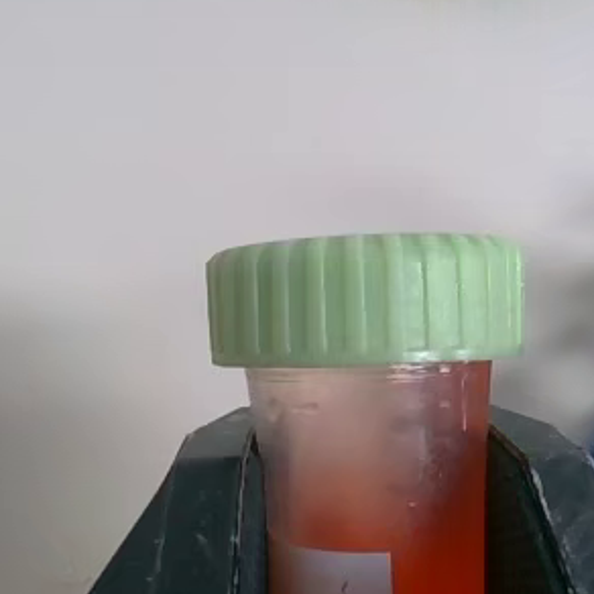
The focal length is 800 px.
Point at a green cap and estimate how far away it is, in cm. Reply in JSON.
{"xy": [350, 300], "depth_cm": 7.3}
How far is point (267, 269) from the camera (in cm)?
7.7
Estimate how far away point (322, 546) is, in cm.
7.8
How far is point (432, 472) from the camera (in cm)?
7.7
